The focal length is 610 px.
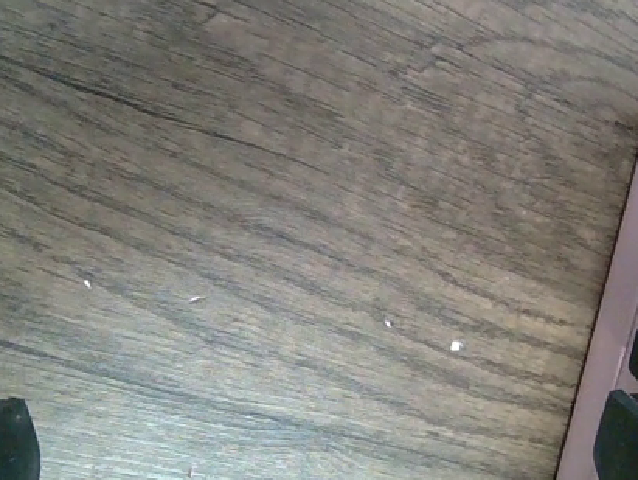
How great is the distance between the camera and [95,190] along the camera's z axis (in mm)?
137

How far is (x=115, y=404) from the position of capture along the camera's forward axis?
14.6 cm

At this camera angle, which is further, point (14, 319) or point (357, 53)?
point (357, 53)

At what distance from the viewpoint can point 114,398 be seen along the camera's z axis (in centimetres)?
14.6

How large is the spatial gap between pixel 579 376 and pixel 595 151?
0.242 ft

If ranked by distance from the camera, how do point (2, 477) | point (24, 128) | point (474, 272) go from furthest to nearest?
point (474, 272), point (24, 128), point (2, 477)

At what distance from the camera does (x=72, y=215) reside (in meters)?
0.136

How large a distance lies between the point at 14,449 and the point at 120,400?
0.186ft

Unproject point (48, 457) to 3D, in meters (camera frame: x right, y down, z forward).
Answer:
(-0.063, 0.050, 0.142)

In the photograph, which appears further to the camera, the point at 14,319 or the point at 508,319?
the point at 508,319

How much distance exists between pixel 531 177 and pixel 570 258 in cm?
3.1

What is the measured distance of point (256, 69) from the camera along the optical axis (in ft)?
0.484

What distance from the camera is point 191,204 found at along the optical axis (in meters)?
0.146

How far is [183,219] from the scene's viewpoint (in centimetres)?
14.6

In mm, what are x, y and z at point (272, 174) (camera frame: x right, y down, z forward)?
(-12, -16, 153)

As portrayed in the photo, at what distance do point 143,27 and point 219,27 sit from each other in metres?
0.018

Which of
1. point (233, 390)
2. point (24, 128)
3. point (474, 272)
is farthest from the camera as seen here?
point (474, 272)

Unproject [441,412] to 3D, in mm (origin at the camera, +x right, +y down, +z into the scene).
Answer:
(36, 51, 182)

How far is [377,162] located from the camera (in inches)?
6.44

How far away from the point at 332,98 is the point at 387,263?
4.7 cm

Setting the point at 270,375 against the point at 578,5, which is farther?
the point at 578,5

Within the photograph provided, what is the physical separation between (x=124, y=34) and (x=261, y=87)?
0.034 meters

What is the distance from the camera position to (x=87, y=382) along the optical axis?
0.468ft
